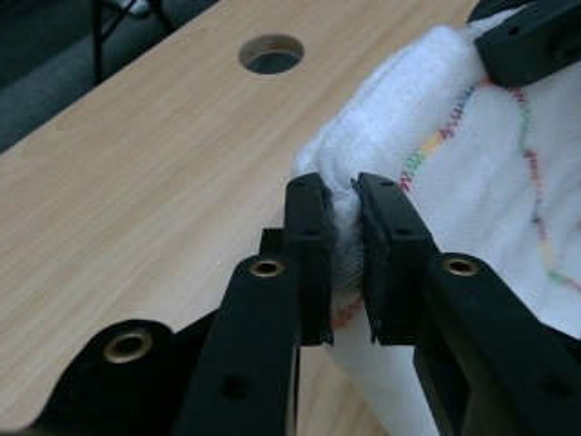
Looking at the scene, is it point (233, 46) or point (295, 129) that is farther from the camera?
point (233, 46)

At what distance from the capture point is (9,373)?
18.7 centimetres

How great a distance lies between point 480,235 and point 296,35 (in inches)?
9.31

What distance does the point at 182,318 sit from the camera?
193 mm

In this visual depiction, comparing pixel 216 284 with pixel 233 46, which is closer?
pixel 216 284

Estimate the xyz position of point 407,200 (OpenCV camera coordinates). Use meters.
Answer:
(0.027, -0.004, 0.090)

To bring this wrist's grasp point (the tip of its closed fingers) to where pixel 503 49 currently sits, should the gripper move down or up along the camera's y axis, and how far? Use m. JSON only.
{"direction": "up", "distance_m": 0.043}

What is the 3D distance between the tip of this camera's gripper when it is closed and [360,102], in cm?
3.4

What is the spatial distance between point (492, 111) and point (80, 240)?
21.2cm

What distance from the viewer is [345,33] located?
30.7cm

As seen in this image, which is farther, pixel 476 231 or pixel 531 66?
pixel 476 231

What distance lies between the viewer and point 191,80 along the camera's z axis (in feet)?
0.953

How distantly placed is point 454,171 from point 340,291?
5.9 cm

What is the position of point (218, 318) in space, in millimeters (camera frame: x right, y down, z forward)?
(-11, 16, 63)

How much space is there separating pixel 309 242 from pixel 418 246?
2.1 cm

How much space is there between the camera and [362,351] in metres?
0.103

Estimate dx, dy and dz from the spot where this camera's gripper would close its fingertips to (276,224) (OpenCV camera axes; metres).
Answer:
(-0.018, 0.008, 0.110)

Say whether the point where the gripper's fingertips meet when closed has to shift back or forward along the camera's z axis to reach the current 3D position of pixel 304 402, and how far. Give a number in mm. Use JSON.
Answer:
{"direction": "forward", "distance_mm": 61}

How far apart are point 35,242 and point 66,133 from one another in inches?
3.31

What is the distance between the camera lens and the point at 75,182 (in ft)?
0.811

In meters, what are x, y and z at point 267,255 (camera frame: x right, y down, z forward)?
(-0.004, 0.007, 0.079)

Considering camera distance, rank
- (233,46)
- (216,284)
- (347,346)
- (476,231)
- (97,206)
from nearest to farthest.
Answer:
1. (347,346)
2. (476,231)
3. (216,284)
4. (97,206)
5. (233,46)

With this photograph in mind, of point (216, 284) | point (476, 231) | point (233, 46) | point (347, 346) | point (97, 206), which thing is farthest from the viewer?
point (233, 46)

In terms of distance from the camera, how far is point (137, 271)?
0.688 feet

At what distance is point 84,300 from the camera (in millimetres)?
203

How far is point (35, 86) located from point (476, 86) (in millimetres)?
1597

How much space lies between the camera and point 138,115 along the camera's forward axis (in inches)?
10.82
